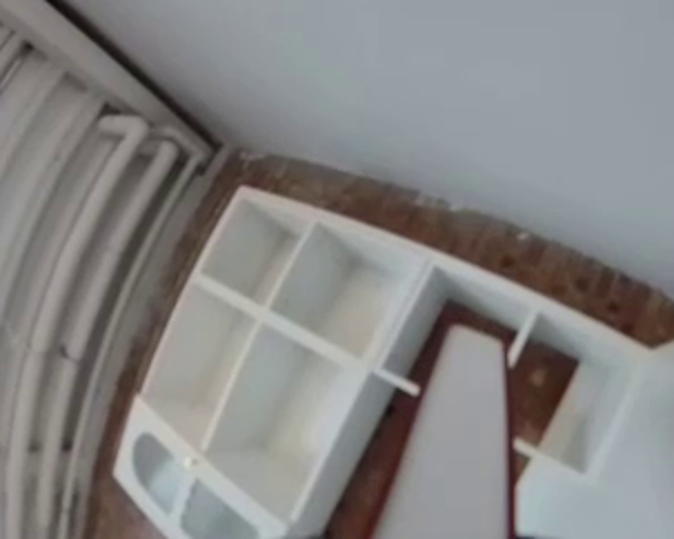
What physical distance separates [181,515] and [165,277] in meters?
1.020

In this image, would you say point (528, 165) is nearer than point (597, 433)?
No

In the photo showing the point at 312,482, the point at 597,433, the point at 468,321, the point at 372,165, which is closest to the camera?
the point at 597,433

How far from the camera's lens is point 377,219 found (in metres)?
1.133

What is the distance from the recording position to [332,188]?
126.2cm

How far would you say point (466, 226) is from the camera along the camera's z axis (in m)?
1.002

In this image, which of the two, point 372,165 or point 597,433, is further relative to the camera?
point 372,165

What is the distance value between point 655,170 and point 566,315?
33.5 centimetres

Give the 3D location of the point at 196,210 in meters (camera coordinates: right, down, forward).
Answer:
(-0.617, -0.276, 1.552)

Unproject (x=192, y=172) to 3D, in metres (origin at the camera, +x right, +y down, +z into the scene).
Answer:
(-0.616, -0.429, 1.499)

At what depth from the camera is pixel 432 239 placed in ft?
3.368

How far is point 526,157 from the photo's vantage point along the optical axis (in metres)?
0.700

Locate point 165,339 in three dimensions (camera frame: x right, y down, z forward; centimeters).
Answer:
(-48.9, 17.2, 92.9)

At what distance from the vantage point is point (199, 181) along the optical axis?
158.8 centimetres

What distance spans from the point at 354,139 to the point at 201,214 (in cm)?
79.8

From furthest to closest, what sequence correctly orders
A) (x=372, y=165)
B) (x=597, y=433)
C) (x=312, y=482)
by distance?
(x=372, y=165) > (x=312, y=482) > (x=597, y=433)

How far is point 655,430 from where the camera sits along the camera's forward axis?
0.977 ft

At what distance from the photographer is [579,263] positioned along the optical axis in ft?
2.709

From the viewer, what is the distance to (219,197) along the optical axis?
1.517 metres

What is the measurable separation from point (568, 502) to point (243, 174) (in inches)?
62.62

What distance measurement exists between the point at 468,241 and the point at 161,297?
125.1 cm

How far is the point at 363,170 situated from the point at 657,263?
944mm

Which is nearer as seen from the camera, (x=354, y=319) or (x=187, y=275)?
(x=354, y=319)
